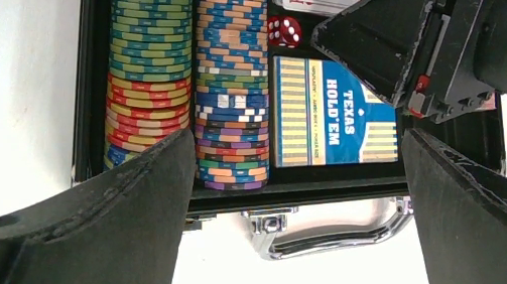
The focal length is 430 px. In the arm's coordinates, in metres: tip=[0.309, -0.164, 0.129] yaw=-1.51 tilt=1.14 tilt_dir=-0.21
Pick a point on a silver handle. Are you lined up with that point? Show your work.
Silver handle: pixel (267, 225)
Spot straight below the gripper: (221, 149)
Gap right in the picture ≈ 0.033 m
Gap up in the picture ≈ -0.039 m
Picture right, in the arm's axes = (cos(yaw), sin(yaw)) = (cos(-1.51), sin(-1.51)) = (0.061, -0.998)
Picture up, in the arm's axes = (-sin(yaw), cos(yaw)) = (0.998, 0.061)
Move = gap right * picture right + gap up * picture up = 0.033 * (0.061, -0.998) + (-0.039) * (0.998, 0.061) = (-0.037, -0.035) m
Target = tip + move = (0.309, -0.164) + (-0.037, -0.035) = (0.272, -0.199) m
Distance to move = sqrt((-0.037)^2 + (-0.035)^2) = 0.051 m
Lined up (within 0.02 m)? 0.051 >= 0.02, so no
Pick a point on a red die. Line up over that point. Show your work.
Red die: pixel (284, 28)
Spot straight below the gripper: (221, 149)
Gap right in the picture ≈ 0.043 m
Gap up in the picture ≈ 0.074 m
Picture right, in the arm's axes = (cos(yaw), sin(yaw)) = (cos(-1.51), sin(-1.51)) = (0.061, -0.998)
Picture up, in the arm's axes = (-sin(yaw), cos(yaw)) = (0.998, 0.061)
Move = gap right * picture right + gap up * picture up = 0.043 * (0.061, -0.998) + 0.074 * (0.998, 0.061) = (0.076, -0.038) m
Target = tip + move = (0.309, -0.164) + (0.076, -0.038) = (0.385, -0.202) m
Distance to move = sqrt(0.076^2 + (-0.038)^2) = 0.085 m
Lined up before the move (within 0.02 m)? 0.085 >= 0.02, so no
